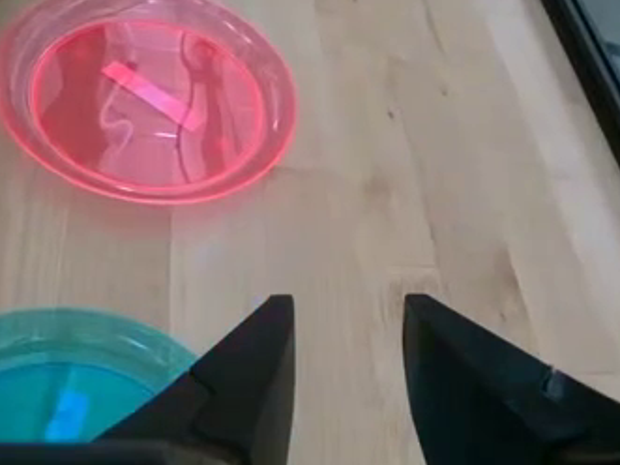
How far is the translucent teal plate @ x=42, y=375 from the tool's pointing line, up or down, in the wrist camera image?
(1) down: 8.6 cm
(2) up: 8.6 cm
1
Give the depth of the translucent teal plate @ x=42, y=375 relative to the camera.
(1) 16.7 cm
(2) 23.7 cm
2
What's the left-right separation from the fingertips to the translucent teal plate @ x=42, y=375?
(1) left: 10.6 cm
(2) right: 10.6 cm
1
